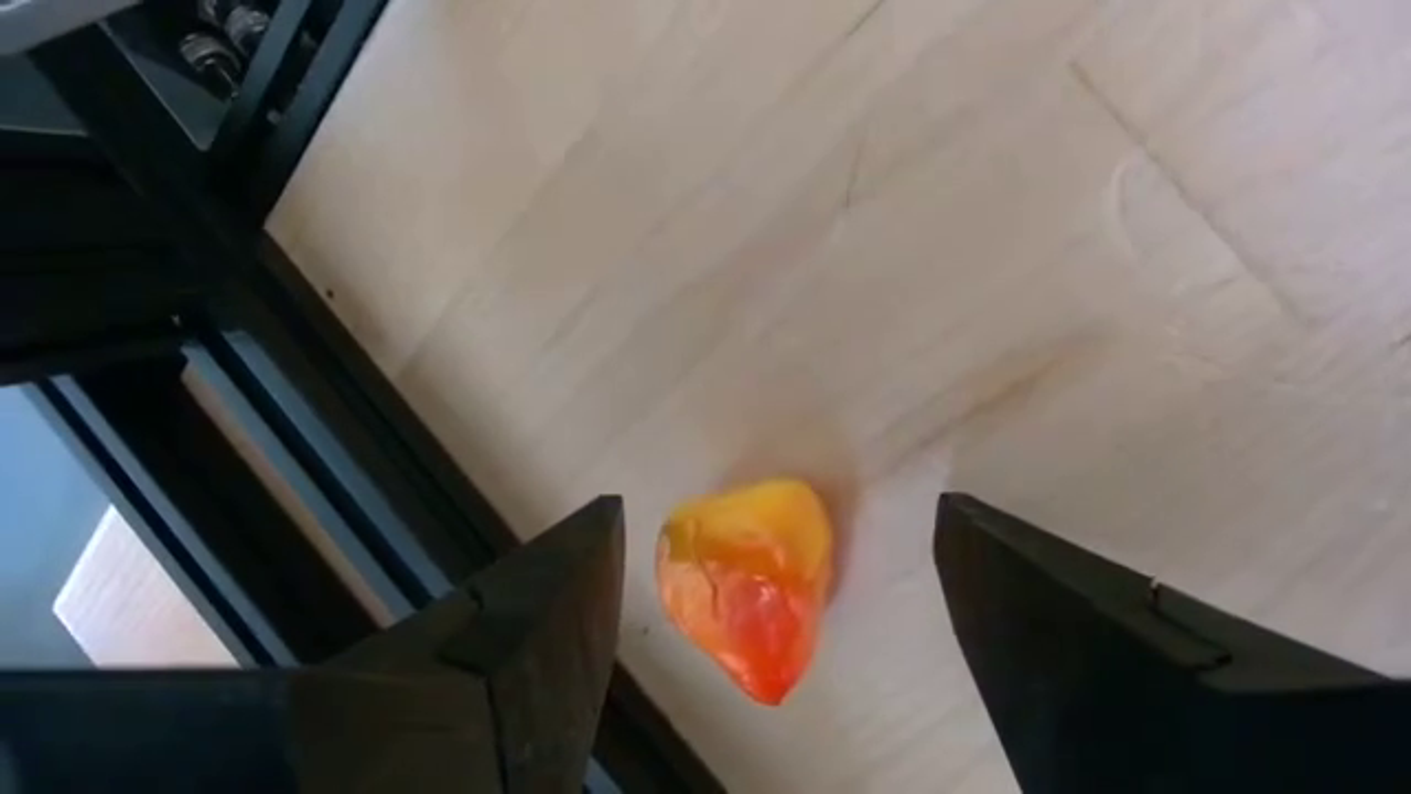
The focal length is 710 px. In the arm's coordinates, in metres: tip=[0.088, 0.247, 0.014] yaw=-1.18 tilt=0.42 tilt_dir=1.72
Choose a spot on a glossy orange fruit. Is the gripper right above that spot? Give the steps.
Glossy orange fruit: at (746, 539)
Spot straight below the gripper: (785, 512)
Error right in the image ≈ -0.005 m
Error up in the image ≈ -0.003 m
Image right, in the arm's axes = (cos(yaw), sin(yaw)) = (cos(-1.18), sin(-1.18)) = (0.381, -0.925)
Image up, in the arm's axes = (-sin(yaw), cos(yaw)) = (0.925, 0.381)
Move = error right × image right + error up × image up = -0.005 × (0.381, -0.925) + (-0.003) × (0.925, 0.381) = (-0.005, 0.003) m
Goal = tip + move = (0.088, 0.247) + (-0.005, 0.003) = (0.083, 0.250) m
Distance to move = √((-0.005)² + 0.003²) = 0.006 m
Lined up (within 0.02 m)? 0.006 < 0.02, so yes
